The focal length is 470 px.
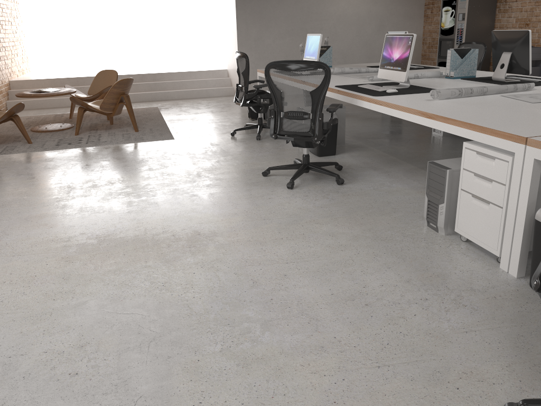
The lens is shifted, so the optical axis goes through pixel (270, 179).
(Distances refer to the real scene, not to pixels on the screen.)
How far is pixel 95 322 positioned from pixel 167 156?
10.5 ft

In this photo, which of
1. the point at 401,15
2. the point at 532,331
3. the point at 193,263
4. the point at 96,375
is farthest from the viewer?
the point at 401,15

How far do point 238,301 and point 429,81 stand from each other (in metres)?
3.50

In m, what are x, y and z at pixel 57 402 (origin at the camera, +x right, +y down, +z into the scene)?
(-0.81, 0.85, 1.78)

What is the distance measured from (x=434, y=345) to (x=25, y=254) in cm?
250

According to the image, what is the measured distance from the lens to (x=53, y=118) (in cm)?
791

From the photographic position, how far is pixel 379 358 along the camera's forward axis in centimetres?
196

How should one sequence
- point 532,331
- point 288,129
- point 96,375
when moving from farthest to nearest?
1. point 288,129
2. point 532,331
3. point 96,375

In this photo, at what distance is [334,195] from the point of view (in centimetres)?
389

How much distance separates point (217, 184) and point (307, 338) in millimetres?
2356

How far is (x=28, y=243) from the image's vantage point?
3.15 m

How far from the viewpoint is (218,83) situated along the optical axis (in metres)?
10.3

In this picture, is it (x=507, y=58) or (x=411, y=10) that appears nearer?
(x=507, y=58)

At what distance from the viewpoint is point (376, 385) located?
5.96 feet

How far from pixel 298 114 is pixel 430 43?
24.5 ft

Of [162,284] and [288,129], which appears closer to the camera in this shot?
[162,284]

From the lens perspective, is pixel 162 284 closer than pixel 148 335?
No

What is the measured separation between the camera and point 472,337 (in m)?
2.08

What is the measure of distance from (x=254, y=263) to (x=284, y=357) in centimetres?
87

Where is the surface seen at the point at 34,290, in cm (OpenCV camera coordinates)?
(-130, 61, 257)

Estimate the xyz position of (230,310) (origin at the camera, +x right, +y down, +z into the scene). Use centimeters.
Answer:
(-20, 65, 234)

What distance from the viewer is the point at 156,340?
2.12m

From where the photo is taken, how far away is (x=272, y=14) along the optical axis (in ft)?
30.8
